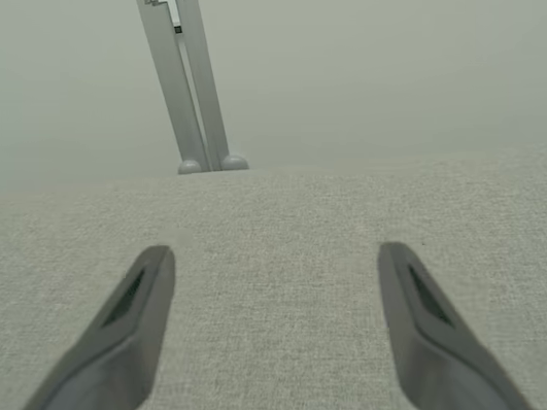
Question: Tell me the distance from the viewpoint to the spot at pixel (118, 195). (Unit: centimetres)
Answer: Estimated at 42.1 cm.

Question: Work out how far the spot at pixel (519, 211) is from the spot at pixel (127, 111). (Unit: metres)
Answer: approx 0.588 m

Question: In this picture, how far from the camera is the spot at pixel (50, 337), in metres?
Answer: Approximately 0.274 m.

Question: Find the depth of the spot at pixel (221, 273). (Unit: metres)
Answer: It's roughly 0.301 m from the lens.

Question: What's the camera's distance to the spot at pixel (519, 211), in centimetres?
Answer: Around 32.3 cm.

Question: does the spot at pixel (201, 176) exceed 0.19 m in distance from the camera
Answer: Yes.

